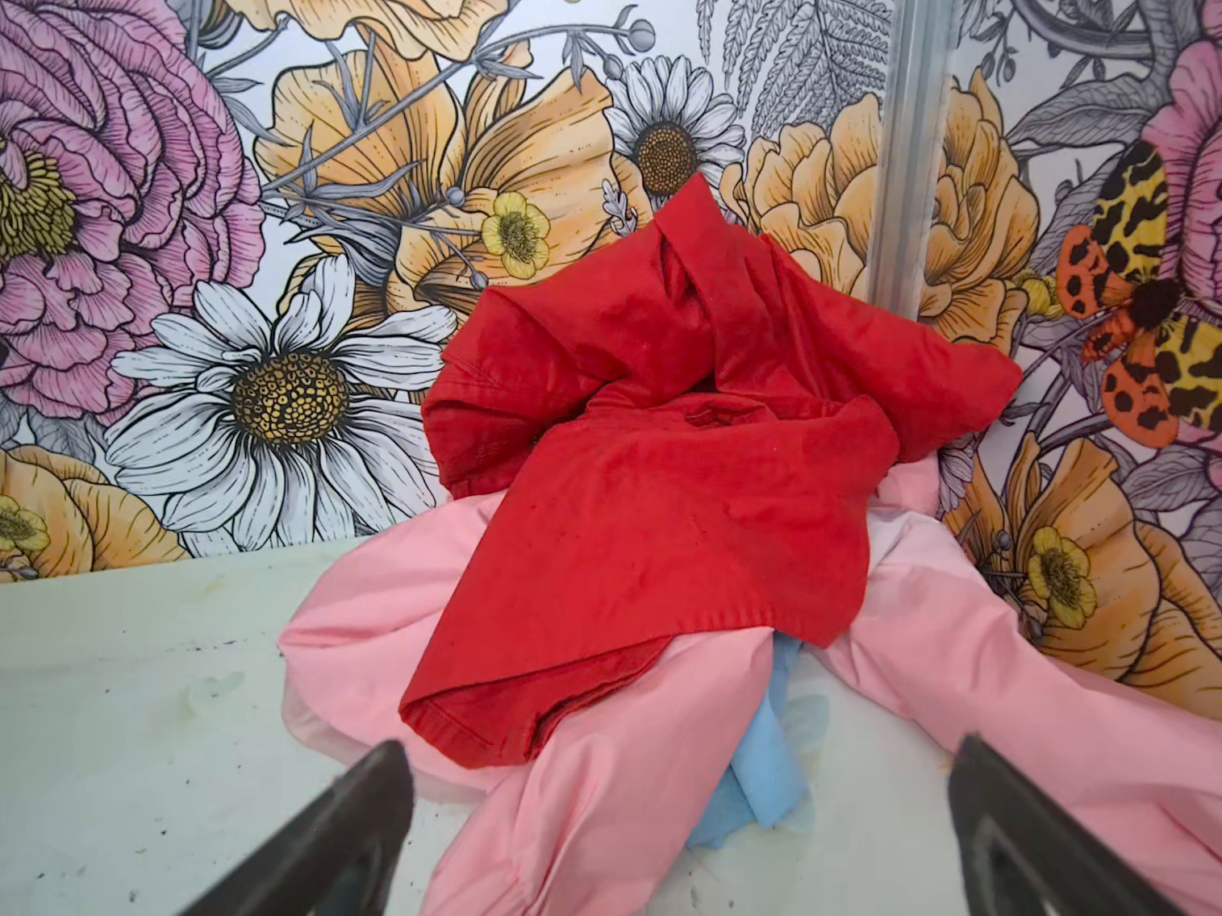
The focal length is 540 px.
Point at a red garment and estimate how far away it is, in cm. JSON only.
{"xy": [691, 403], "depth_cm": 39.9}
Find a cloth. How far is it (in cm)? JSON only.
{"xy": [1219, 809], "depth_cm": 20.2}
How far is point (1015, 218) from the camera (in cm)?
37.6
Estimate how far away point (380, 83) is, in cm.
41.5
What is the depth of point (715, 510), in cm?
32.3
